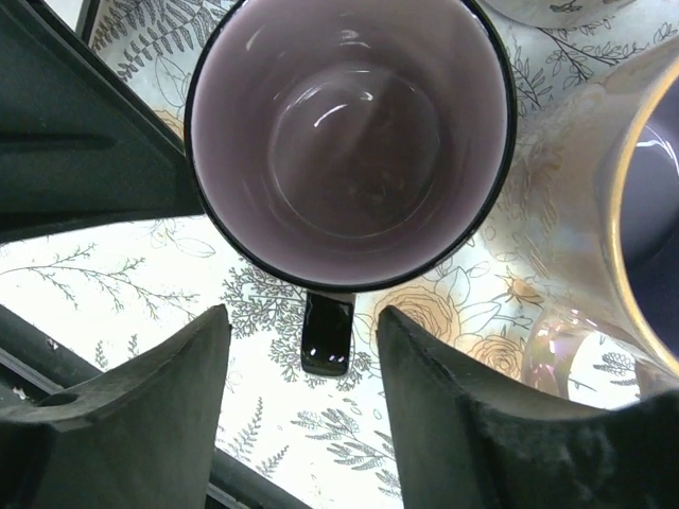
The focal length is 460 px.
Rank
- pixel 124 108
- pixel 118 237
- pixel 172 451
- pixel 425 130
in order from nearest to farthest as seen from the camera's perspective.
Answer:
pixel 172 451, pixel 124 108, pixel 425 130, pixel 118 237

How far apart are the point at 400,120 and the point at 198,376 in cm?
13.6

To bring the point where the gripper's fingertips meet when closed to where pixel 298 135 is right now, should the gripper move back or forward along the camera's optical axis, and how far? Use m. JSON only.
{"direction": "forward", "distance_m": 0.040}

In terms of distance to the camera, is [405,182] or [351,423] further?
[351,423]

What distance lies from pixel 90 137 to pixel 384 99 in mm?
116

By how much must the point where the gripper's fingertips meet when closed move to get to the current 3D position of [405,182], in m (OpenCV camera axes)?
(0.040, -0.050, 0.050)

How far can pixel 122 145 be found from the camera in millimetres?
123

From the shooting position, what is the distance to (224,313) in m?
0.143

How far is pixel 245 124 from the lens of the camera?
0.490ft

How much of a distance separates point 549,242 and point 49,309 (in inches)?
9.15

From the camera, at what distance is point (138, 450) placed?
6.8 centimetres

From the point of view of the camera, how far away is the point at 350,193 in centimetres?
20.1

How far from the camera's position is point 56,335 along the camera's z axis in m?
0.229

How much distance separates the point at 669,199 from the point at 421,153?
10.4 cm

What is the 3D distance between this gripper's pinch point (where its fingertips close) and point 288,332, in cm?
7.5

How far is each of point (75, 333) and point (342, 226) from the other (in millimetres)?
151

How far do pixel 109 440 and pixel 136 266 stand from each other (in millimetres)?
178

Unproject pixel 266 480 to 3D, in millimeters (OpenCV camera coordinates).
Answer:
(-38, 117, 233)

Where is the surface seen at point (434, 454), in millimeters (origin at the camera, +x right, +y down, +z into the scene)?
(18, 37, 87)

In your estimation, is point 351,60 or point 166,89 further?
point 166,89

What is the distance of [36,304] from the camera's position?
0.745 ft

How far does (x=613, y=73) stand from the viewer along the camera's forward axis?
0.386 ft

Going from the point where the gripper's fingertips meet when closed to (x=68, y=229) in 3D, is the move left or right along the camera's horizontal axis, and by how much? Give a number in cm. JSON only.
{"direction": "left", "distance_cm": 6.4}

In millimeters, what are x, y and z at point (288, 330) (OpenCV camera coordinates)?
(-25, 37, 220)

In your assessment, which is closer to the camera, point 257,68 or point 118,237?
point 257,68

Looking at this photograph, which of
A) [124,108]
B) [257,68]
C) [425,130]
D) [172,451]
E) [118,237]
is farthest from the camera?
[118,237]

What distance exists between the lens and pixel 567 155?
11.5 centimetres
